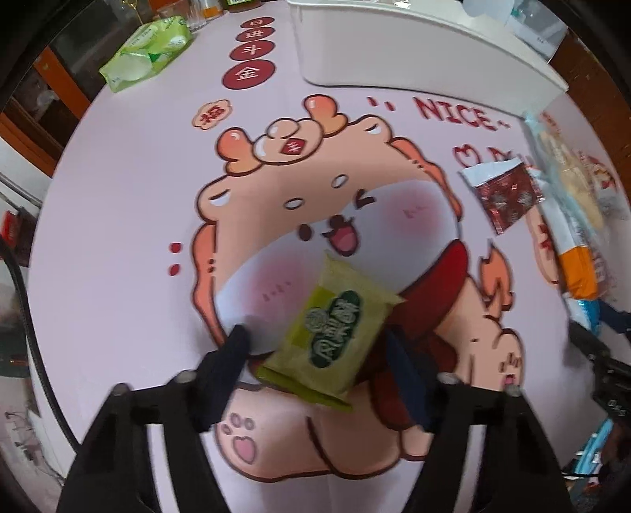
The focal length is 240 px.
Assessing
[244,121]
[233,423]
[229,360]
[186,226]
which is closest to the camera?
[229,360]

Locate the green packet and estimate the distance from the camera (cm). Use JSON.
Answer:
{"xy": [335, 336], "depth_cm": 10.6}

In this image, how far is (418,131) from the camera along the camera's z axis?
0.15 meters

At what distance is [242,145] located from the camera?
152 mm

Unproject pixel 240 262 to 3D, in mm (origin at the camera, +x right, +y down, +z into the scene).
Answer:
(-41, -3, 132)

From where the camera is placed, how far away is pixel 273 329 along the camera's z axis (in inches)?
4.85

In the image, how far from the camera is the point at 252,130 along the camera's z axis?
156 mm

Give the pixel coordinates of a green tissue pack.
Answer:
(146, 51)

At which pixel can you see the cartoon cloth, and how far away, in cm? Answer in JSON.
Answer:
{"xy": [118, 197], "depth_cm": 14.7}

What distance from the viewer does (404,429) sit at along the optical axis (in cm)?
10.8

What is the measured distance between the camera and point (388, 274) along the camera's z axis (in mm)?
129

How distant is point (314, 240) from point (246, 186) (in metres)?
0.06

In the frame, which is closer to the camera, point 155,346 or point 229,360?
point 229,360

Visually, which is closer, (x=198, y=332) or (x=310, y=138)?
(x=198, y=332)

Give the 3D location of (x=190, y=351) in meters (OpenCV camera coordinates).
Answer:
(-0.071, 0.048, 0.120)

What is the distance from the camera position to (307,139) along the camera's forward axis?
15.2cm

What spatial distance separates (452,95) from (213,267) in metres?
0.26

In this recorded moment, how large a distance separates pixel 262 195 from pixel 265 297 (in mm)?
62

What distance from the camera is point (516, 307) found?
0.12 metres

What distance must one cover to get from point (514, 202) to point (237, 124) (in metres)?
0.22
